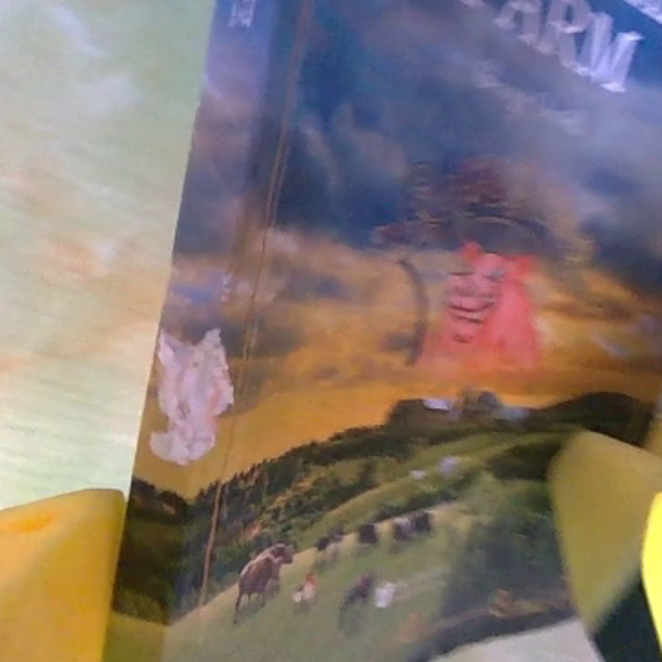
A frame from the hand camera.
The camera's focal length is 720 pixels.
### Sideways move to line up with the book at (489, 369), please.
right by 0.8 in

### What distance is the book at (489, 369) from the camera at?
a) 3.3 in
b) 5.6 in
b

